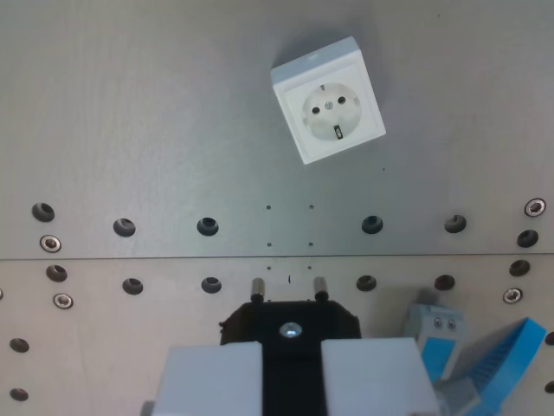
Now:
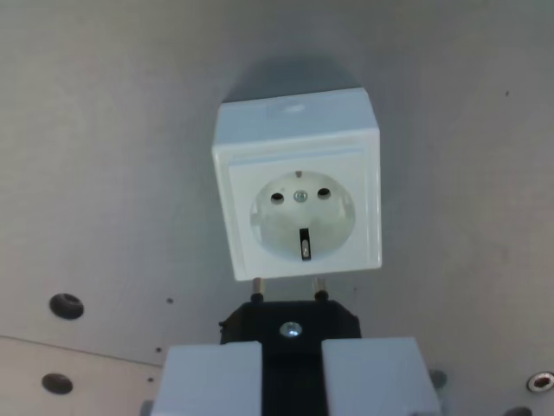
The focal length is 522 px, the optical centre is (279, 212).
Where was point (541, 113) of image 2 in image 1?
[464, 20]
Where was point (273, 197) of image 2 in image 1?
[313, 110]
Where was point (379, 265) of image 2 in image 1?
[385, 133]
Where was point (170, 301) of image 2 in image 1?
[268, 207]
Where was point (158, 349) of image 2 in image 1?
[269, 244]
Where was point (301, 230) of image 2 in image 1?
[334, 126]
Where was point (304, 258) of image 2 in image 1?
[339, 138]
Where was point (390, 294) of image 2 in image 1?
[408, 167]
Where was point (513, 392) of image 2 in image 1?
[517, 220]
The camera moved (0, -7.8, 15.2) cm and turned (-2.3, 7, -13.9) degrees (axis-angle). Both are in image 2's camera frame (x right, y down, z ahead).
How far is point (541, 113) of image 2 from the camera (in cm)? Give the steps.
In image 1: (464, 20)
Lens distortion: small
Without the rotation = (464, 20) rotated by (2.3, -7, 13.9) degrees = (439, 46)
Shift in x = 439 − 541 = -102 px
Pixels from centre = 439 − 279 = 160 px
Depth = (focal length × move right − pixels from centre × move ahead) ÷ shift = (522 × 0 − 160 × 15.2) ÷ (-102) = (0 − 2432) ÷ (-102) = -2432 ÷ (-102) = 23.8 cm
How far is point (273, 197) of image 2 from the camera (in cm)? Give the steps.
In image 1: (313, 110)
Lens distortion: small
Without the rotation = (313, 110) rotated by (2.3, -7, 13.9) degrees = (276, 92)
Shift in y = 92 − 197 = -105 px
Pixels from centre = 92 − 212 = -120 px
Depth = (focal length × move down − pixels from centre × move ahead) ÷ shift = (522 × (-7.8) − (-120) × 15.2) ÷ (-105) = (-4071.6 − (-1824)) ÷ (-105) = -2247.6 ÷ (-105) = 21.4 cm
